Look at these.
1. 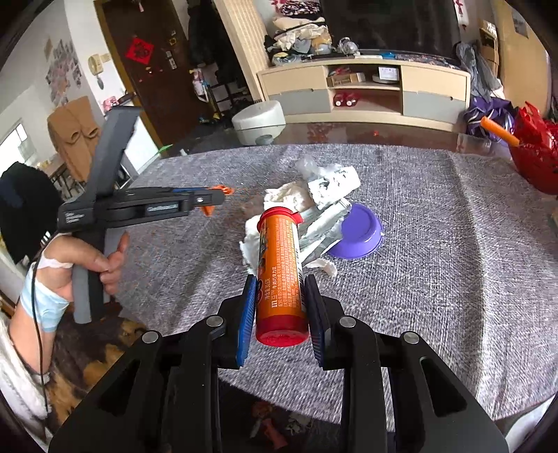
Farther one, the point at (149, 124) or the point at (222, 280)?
the point at (149, 124)
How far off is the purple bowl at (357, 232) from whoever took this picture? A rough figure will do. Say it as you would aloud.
twenty-one centimetres
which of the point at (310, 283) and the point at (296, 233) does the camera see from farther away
the point at (296, 233)
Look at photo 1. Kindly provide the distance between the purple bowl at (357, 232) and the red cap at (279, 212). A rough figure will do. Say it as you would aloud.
ten centimetres
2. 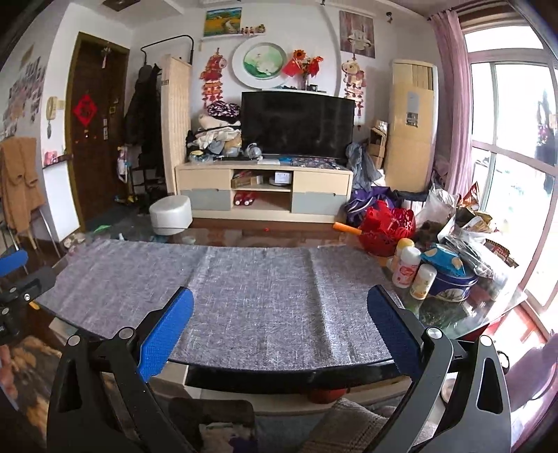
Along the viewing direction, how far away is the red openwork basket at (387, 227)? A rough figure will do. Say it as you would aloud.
sixty centimetres
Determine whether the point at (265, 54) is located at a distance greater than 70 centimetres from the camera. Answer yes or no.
yes
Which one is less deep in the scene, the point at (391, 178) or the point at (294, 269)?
the point at (294, 269)
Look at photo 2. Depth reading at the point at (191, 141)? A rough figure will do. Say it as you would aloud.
one hundred seventy-nine centimetres
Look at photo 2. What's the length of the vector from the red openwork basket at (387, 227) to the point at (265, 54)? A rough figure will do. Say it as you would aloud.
two hundred eight centimetres
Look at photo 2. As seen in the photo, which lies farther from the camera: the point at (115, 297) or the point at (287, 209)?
the point at (287, 209)
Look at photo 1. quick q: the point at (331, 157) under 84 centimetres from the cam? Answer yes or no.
yes
